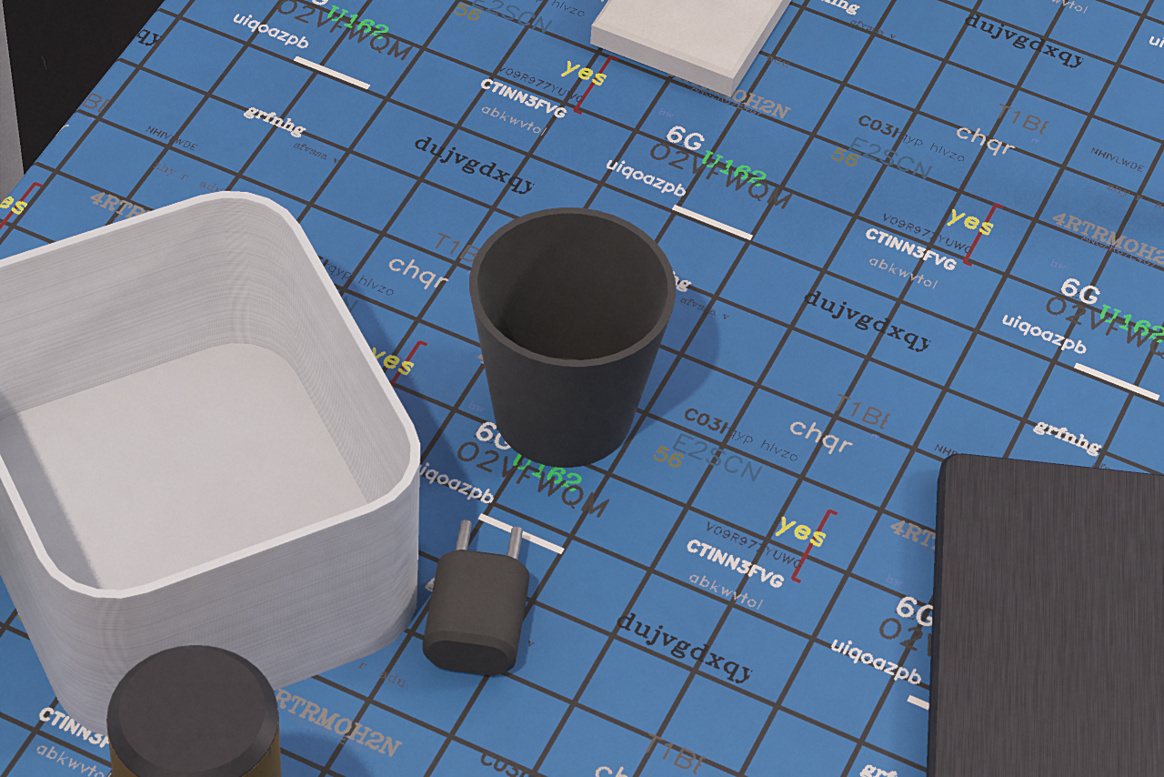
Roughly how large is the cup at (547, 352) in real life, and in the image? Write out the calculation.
Physical size ~ 9.7 cm
Opposite edges: (513, 449), (599, 211)
Apparent size = sqrt((599 - 513)**2 + (449 - 211)**2) = 253 px
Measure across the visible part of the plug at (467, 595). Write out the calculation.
Physical size ~ 3.4 cm
Opposite edges: (433, 590), (525, 605)
Apparent size = sqrt((525 - 433)**2 + (605 - 590)**2) = 93 px
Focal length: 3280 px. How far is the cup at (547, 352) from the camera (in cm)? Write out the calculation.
Distance from the camera = focal length * physical size / apparent size = 3280 * 9.7 / 253 = 125.8 cm
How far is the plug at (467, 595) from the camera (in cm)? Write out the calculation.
Distance from the camera = focal length * physical size / apparent size = 3280 * 3.4 / 93 = 119.9 cm
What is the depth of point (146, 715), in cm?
101.2
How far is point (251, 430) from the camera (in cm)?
124.6
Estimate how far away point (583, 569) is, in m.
1.218
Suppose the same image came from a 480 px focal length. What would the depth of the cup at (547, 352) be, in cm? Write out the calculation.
Distance from the camera = focal length * physical size / apparent size = 480 * 9.7 / 253 = 18.4 cm
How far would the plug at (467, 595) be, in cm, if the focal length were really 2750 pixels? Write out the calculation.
Distance from the camera = focal length * physical size / apparent size = 2750 * 3.4 / 93 = 100.5 cm
